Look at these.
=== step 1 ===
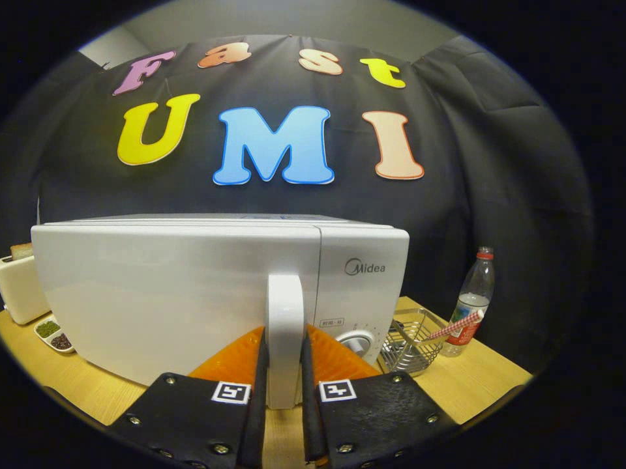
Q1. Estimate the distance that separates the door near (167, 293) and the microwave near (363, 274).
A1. approx 135 mm

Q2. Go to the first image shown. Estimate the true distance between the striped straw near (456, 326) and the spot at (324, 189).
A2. Estimated: 484 mm.

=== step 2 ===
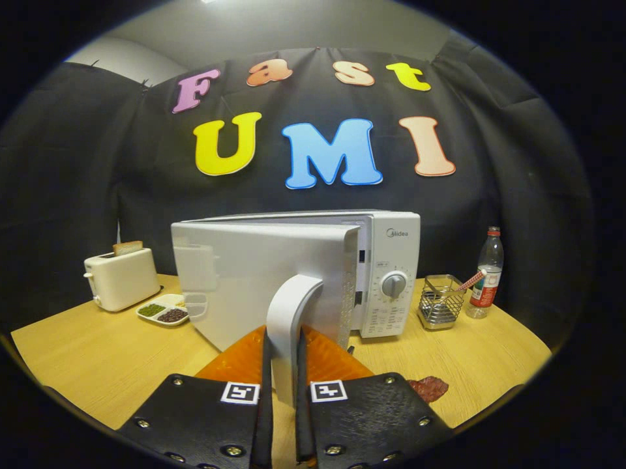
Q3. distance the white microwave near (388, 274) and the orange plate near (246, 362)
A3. Somewhere around 252 mm.

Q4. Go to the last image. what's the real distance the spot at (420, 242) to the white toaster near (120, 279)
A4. My estimate is 916 mm.

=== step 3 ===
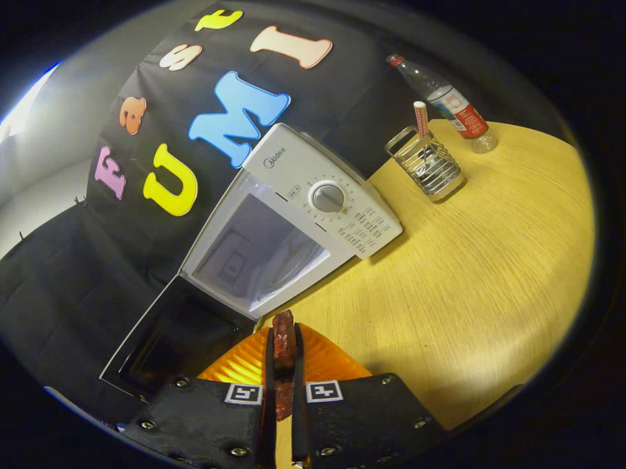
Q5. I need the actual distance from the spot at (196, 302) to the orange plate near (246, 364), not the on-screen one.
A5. My estimate is 404 mm.

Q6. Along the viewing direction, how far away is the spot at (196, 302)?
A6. Around 403 mm.

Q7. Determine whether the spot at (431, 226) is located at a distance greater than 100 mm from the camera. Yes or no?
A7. Yes

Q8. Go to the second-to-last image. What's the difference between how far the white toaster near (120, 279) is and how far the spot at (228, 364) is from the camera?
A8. About 294 mm.

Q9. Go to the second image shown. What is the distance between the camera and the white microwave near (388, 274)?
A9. It's roughly 292 mm from the lens.

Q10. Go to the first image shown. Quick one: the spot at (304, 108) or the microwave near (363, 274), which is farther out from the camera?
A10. The spot at (304, 108).

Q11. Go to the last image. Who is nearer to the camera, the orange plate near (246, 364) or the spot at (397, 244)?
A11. The orange plate near (246, 364) sits closer.

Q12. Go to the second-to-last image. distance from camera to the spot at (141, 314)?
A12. Maybe 346 mm.

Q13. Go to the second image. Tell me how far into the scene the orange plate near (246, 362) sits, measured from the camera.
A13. The depth is 83 mm.

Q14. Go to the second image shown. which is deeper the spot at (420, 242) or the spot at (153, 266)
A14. The spot at (420, 242) is the more distant one.

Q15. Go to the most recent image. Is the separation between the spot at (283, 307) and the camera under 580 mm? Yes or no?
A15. Yes

